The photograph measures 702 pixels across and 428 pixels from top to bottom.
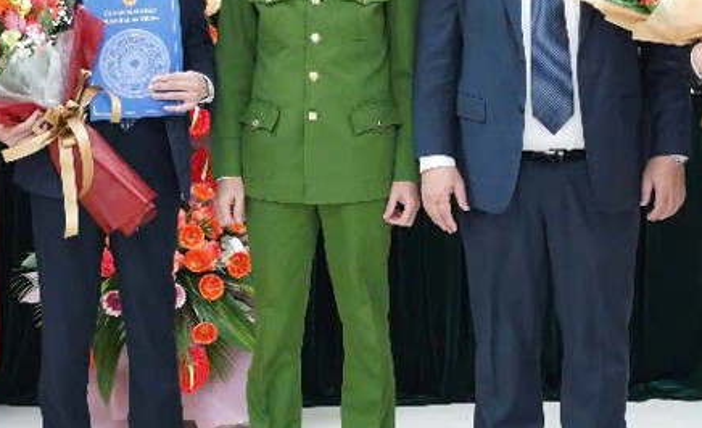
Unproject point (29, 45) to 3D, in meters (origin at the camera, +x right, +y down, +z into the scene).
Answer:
(-0.66, -0.35, 3.17)

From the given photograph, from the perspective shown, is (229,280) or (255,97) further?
(229,280)

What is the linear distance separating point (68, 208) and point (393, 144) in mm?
758

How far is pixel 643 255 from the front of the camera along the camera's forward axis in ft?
16.9

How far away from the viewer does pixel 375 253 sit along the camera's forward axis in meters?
3.56

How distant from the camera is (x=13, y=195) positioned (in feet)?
16.7

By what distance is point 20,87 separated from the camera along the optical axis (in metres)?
3.20

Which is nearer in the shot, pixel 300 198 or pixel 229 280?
pixel 300 198

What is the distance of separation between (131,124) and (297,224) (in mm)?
445

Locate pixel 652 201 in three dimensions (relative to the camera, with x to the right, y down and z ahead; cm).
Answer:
(75, -3, 382)

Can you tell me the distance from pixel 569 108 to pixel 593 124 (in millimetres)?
65

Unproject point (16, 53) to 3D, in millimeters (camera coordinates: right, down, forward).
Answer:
(-686, -329, 3149)

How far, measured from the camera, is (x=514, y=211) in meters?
3.47

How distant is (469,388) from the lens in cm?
519

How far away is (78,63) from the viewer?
3.28 meters

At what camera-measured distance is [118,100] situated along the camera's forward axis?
3315 millimetres

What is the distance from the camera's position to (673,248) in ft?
16.9

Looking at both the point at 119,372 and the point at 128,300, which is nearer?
the point at 128,300

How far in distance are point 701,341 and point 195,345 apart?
1730mm

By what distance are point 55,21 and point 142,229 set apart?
0.52 metres

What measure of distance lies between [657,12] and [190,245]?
1895 millimetres
